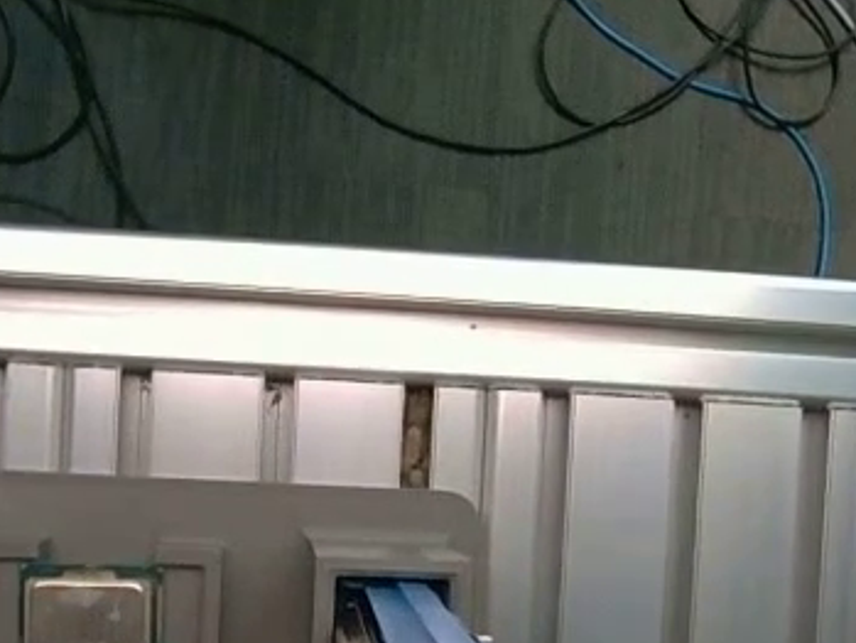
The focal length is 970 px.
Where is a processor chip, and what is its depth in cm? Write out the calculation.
Pixel: (89, 617)
Edge pixels: (23, 635), (153, 635)
Size in pixels = 153 - 23 = 130 px
Actual size ≈ 3.3 cm
Distance from the camera = focal length * actual size / size in pixels = 970 * 3.3 / 130 = 24.6 cm
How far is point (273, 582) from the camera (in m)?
0.263
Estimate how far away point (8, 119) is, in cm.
108.8
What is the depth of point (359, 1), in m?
1.124
